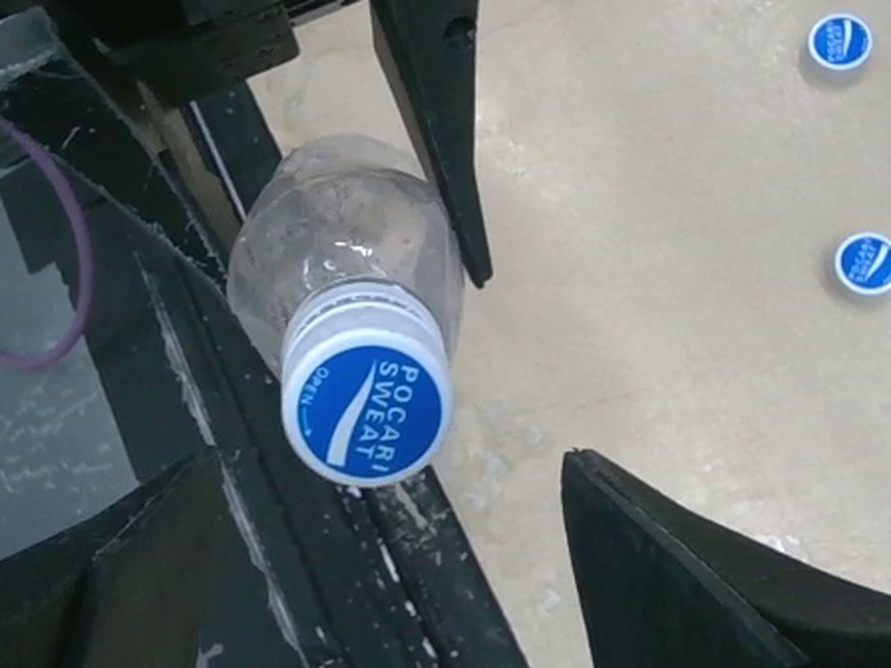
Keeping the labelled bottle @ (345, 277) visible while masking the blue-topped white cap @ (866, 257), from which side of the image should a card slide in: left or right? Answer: right
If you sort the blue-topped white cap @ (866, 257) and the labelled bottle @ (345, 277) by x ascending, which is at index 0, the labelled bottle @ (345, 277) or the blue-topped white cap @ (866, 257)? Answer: the labelled bottle
